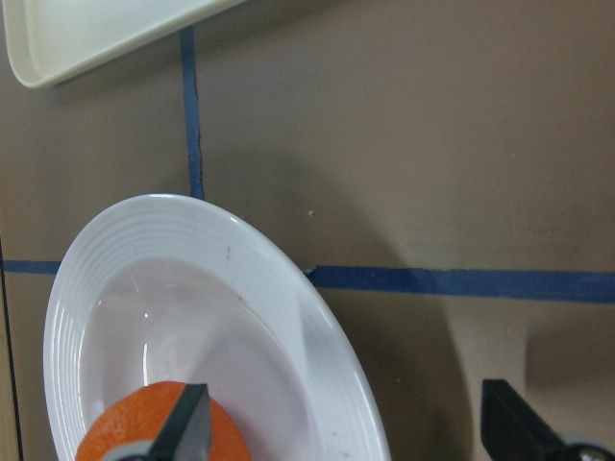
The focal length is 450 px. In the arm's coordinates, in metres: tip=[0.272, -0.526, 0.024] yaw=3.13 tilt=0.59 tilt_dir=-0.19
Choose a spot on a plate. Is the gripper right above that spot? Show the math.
Plate: at (171, 290)
Where the gripper would land: (342, 391)
Error right in the picture ≈ -0.100 m
Error up in the picture ≈ 0.029 m
Picture right, in the arm's axes = (cos(yaw), sin(yaw)) = (cos(3.13), sin(3.13)) = (-1.000, 0.012)
Picture up, in the arm's axes = (-sin(yaw), cos(yaw)) = (-0.012, -1.000)
Move = error right · picture right + error up · picture up = -0.100 · (-1.000, 0.012) + 0.029 · (-0.012, -1.000) = (0.100, -0.030) m
Goal = tip + move = (0.272, -0.526) + (0.100, -0.030) = (0.372, -0.556) m
Length of the move = √(0.100² + (-0.030)²) = 0.104 m
Lined up (within 0.02 m)? 0.104 ≥ 0.02, so no
